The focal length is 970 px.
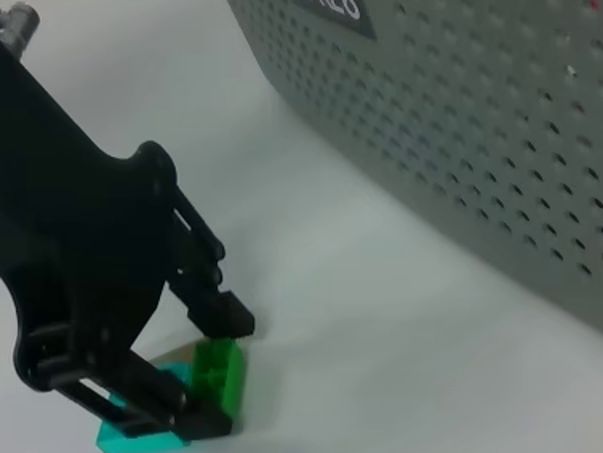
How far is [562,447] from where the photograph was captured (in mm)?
284

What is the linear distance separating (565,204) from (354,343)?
0.10 meters

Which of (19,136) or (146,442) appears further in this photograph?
(146,442)

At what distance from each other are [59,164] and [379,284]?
0.444 feet

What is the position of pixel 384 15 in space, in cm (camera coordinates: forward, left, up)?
(27.7, -2.3, 5.8)

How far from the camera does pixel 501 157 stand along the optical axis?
0.27 metres

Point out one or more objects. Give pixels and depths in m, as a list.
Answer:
- block (144, 447): 0.336 m

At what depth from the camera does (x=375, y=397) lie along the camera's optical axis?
12.62 inches

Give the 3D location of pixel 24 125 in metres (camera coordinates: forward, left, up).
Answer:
(0.259, 0.074, 0.027)

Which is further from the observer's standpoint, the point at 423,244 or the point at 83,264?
the point at 423,244

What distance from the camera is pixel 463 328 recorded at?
328 mm

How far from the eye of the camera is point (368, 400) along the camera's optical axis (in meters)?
0.32

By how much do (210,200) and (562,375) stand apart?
185 mm

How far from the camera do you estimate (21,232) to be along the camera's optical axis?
263 millimetres

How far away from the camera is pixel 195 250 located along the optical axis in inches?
13.31

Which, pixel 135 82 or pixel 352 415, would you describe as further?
pixel 135 82

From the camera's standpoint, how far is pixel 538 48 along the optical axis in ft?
0.74

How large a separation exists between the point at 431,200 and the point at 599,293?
7.7 cm
